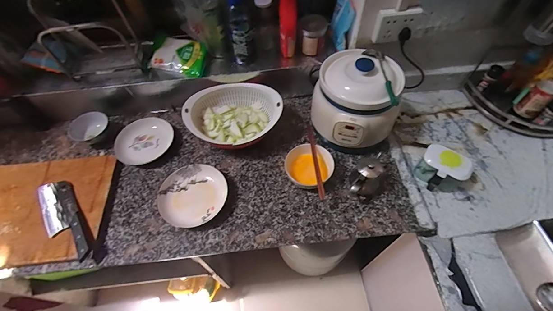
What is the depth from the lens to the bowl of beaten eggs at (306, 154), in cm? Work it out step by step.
Edge pixels: (283, 166), (334, 166)
Physical size across the view: about 14.1 cm
Size in the image = 334 - 283 = 51 px
Focal length: about 280 px
Depth = focal length * physical size / size in the image = 280 * 14.1 / 51 = 77.4 cm
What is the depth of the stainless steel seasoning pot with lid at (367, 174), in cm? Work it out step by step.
Edge pixels: (381, 152), (364, 197)
Physical size across the view: about 12.3 cm
Size in the image = sqrt((381 - 364)^2 + (197 - 152)^2) = 48 px
Depth = focal length * physical size / size in the image = 280 * 12.3 / 48 = 71.8 cm
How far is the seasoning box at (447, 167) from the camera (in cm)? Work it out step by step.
Edge pixels: (423, 154), (469, 178)
Physical size across the view: about 14.0 cm
Size in the image = sqrt((469 - 423)^2 + (178 - 154)^2) = 52 px
Depth = focal length * physical size / size in the image = 280 * 14.0 / 52 = 75.4 cm
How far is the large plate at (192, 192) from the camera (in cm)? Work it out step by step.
Edge pixels: (156, 196), (227, 196)
Physical size across the view: about 19.2 cm
Size in the image = 227 - 156 = 71 px
Depth = focal length * physical size / size in the image = 280 * 19.2 / 71 = 75.7 cm
